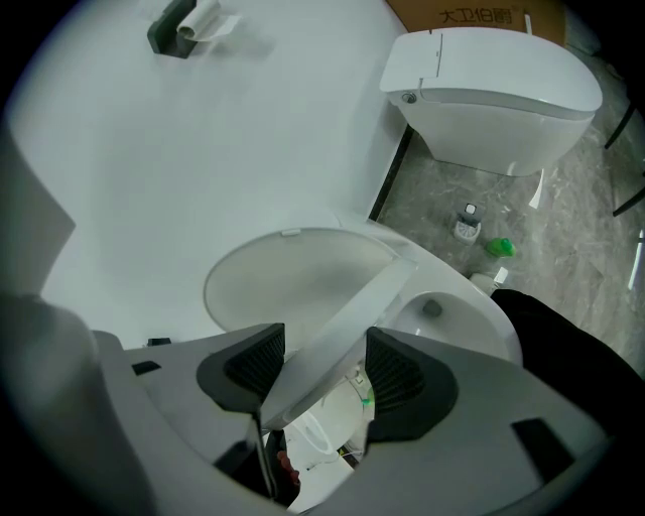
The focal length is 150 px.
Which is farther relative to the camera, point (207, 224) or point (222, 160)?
point (207, 224)

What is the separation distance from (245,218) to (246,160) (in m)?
0.17

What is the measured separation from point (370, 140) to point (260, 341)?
0.77 metres

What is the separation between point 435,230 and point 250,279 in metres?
0.78

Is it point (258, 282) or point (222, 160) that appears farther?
point (222, 160)

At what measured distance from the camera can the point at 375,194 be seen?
2.462 feet

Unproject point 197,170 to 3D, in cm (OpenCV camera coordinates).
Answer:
(-33.0, -21.5, 30.2)

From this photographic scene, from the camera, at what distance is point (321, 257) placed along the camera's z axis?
0.28 meters

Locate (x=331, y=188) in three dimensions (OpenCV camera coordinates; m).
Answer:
(0.028, -0.258, 0.586)

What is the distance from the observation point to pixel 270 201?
473 mm

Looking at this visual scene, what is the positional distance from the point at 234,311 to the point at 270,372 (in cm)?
23.3

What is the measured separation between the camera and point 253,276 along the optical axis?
0.24m

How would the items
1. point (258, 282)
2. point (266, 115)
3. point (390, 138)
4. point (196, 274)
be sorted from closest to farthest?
point (258, 282) → point (266, 115) → point (196, 274) → point (390, 138)

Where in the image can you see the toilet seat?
(373, 302)

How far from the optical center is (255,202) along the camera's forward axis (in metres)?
0.44

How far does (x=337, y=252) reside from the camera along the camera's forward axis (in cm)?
29.1

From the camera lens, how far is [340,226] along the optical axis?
28.5cm

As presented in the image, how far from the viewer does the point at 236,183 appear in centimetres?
38.3
